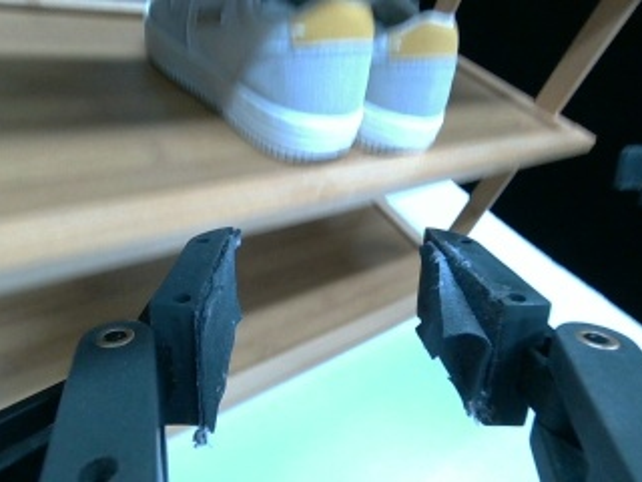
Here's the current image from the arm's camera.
(1) Tell me the distance from the camera to the shoes at pixel (309, 69). Report lengths in millimeters.
Solution: Roughly 185 millimetres from the viewpoint.
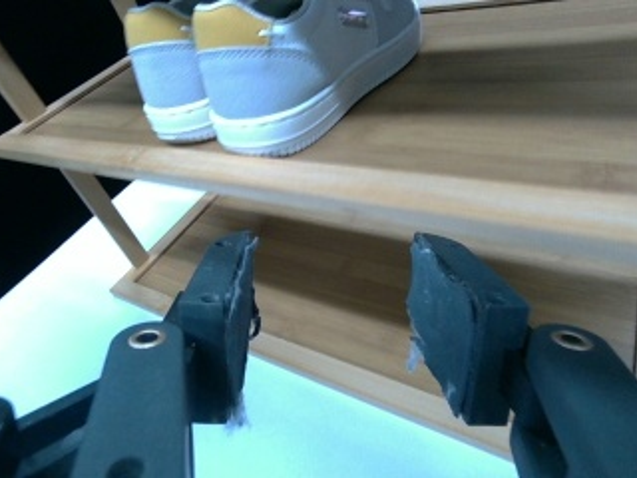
(2) Tell me the distance from the camera to the shoes at pixel (271, 60). Report lengths in millimeters.
Solution: Roughly 183 millimetres from the viewpoint.
